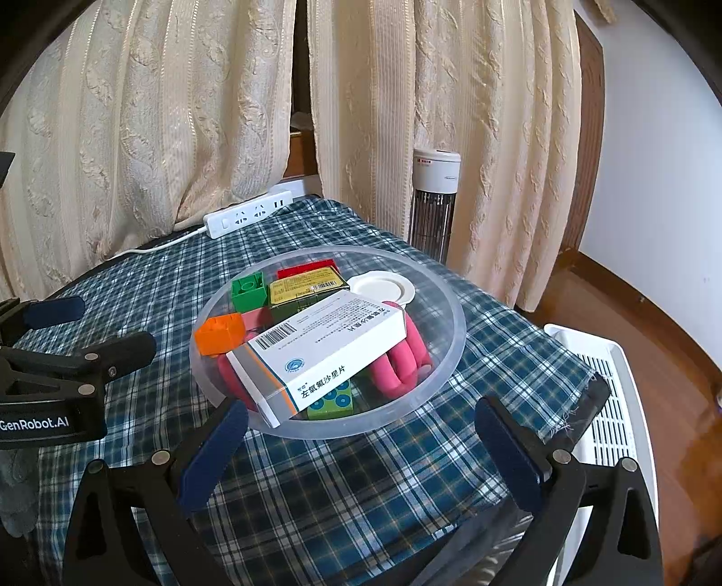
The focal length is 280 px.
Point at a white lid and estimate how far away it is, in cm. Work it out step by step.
Pixel: (381, 289)
Edges: (349, 278), (415, 293)
Span in pixels = sqrt((415 - 349)**2 + (293 - 278)**2) = 68 px
Actual span ~ 6.6 cm
Depth = focal length * actual span / span in pixels = 280 * 6.6 / 68 = 27.2 cm
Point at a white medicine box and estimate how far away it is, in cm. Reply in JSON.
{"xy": [324, 347], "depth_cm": 15.1}
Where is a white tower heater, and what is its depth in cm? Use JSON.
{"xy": [436, 203], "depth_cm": 60.5}
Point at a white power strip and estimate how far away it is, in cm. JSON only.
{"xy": [247, 217], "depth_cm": 47.5}
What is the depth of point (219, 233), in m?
0.449
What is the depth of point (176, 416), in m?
0.171
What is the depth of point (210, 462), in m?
0.071
